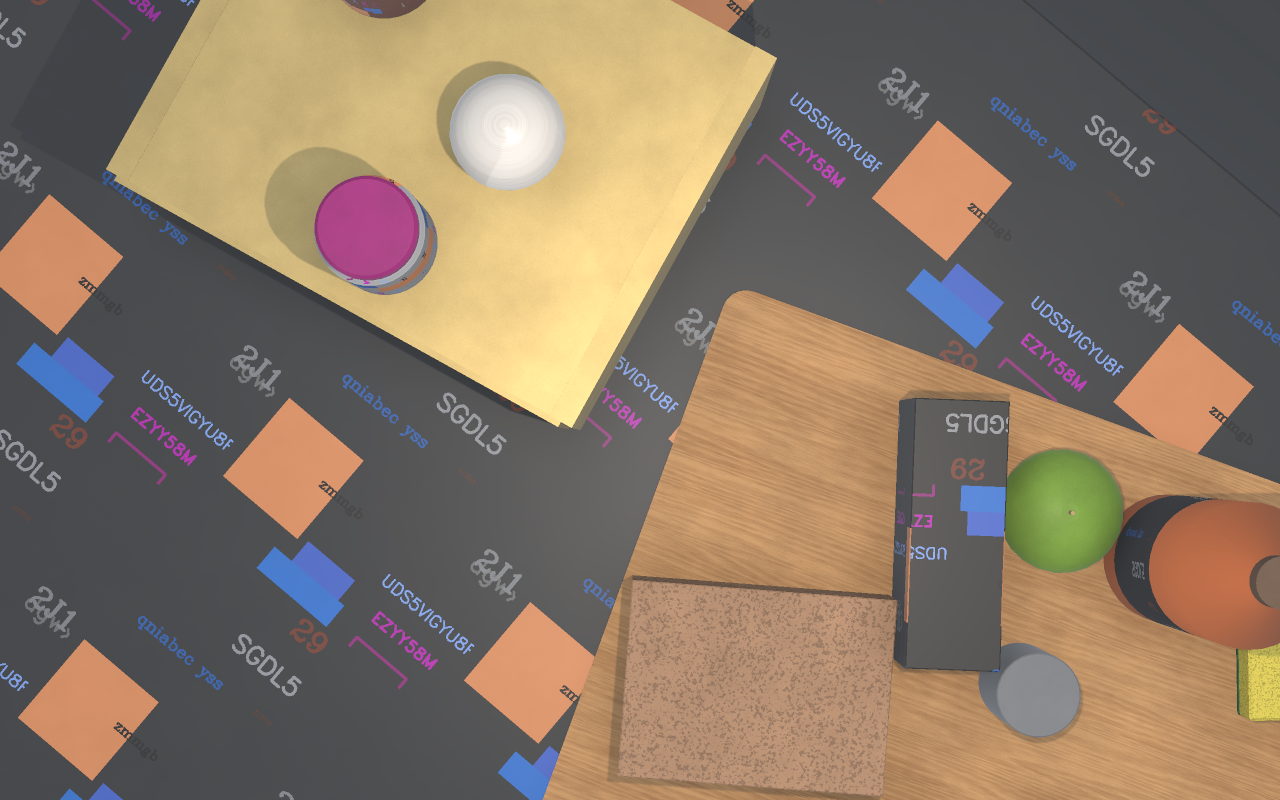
Looking through the camera, the jar at (375, 235) is about 140 centimetres away.
Measured from the camera, the farther of the point at (340, 274) and the box at (757, 686) is the box at (757, 686).
The depth of the point at (879, 766) is 166 centimetres.
The camera sees the point at (921, 645) at a depth of 163 centimetres.
The range from the camera to the ball at (507, 132) is 145 centimetres.
The point at (784, 693) appears at a camera distance of 166 centimetres.
The camera sees the cylinder at (1031, 691) at a depth of 164 centimetres.
